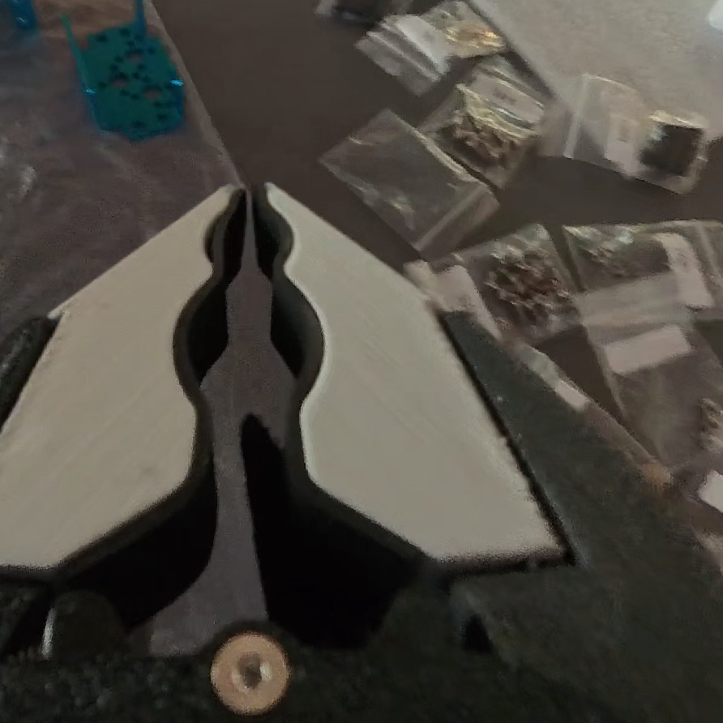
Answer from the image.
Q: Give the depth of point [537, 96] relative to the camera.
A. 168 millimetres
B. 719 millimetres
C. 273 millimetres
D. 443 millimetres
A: C.
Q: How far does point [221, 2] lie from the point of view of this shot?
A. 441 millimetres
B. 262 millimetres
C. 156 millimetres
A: B.
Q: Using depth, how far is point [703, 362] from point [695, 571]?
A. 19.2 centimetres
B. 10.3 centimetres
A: A.
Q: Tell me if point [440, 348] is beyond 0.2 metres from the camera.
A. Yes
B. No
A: B.
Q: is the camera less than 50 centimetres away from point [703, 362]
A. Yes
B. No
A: A.
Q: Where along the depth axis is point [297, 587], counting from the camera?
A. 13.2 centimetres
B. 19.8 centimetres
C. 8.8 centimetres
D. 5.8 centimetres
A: B.
